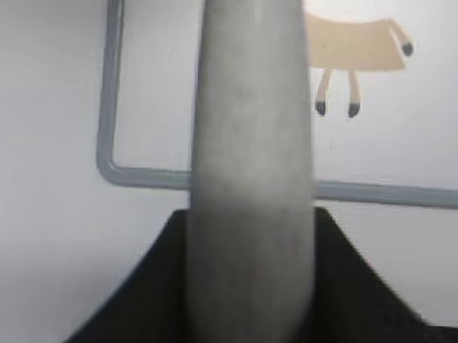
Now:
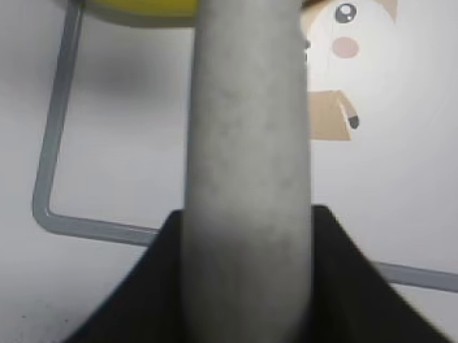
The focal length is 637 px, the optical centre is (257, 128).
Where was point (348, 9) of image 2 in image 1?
out of view
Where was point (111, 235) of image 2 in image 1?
[174, 181]
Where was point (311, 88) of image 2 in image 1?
[362, 21]
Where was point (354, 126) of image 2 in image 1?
[408, 54]
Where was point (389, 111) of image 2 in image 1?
[443, 35]
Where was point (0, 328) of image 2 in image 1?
[78, 275]
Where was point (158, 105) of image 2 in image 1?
hidden
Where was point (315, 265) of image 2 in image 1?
on the gripper
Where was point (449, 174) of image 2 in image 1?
out of view
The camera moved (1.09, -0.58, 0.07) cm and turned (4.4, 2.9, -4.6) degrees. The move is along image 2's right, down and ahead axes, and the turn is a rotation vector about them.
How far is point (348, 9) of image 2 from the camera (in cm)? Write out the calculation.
Match in image 1: out of view, so can't triangulate
Estimated depth ≈ 31.2 cm
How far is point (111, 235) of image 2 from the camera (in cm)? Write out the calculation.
Match in image 1: (174, 181)
Lens distortion: small
With the camera's turn undone = (174, 181) rotated by (-4.4, -2.9, 4.6) degrees = (134, 223)
Parallax in x = 134 - 111 = 23 px
Pixels from centre = 134 - 257 = -123 px
Depth = (focal length · move right - pixels from centre · move ahead) / parallax = (637 · 1.09 - (-123) · 0.07) / 23 = (694.33 - (-8.61)) / 23 = 702.94 / 23 = 30.6 cm
